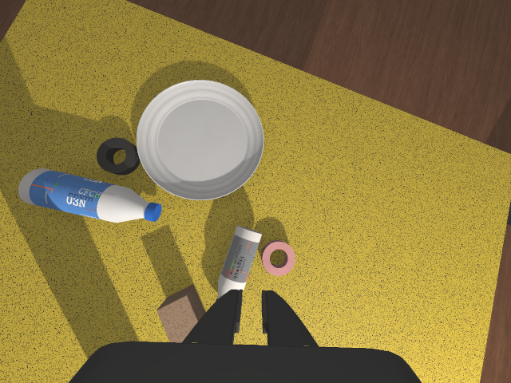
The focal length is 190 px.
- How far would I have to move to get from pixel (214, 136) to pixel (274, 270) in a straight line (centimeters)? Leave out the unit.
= 26.5
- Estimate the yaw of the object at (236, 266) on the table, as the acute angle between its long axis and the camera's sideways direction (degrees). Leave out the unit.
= 71
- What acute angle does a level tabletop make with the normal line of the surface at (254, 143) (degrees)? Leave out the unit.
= 67
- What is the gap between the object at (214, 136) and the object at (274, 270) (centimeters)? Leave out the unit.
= 11.2
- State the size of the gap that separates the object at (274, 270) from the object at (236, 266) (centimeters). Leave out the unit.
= 1.3
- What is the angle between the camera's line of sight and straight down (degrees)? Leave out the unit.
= 8
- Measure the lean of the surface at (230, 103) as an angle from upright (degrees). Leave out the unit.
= 70
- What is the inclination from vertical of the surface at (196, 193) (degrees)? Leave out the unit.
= 64
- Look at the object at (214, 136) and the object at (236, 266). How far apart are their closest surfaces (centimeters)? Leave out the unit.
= 5.6
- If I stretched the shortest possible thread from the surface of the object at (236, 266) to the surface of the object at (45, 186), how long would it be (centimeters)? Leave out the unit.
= 12.9
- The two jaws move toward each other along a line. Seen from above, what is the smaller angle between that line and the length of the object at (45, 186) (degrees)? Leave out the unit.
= 11
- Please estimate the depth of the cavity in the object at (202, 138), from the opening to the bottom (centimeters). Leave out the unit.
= 1.4
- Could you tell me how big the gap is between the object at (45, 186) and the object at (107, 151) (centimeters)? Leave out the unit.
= 1.9
